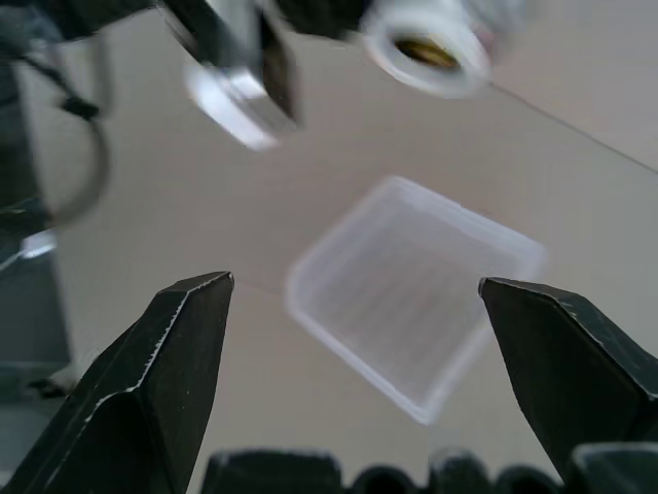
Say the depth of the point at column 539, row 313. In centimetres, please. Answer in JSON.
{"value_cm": 7.9}
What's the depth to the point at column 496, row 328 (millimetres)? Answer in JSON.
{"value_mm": 97}
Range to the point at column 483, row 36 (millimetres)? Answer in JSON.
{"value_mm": 135}
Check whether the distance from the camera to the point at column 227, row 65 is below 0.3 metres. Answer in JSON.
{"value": true}
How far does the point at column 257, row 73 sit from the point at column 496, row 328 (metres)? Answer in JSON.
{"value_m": 0.119}
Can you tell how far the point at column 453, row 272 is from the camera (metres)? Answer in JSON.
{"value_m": 0.258}
